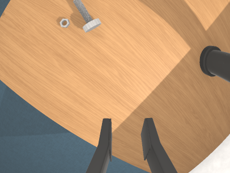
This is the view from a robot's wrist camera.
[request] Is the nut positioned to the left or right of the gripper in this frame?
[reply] Left.
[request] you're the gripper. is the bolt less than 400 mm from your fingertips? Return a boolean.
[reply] True
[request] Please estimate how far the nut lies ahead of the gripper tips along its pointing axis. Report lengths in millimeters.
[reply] 233 mm.
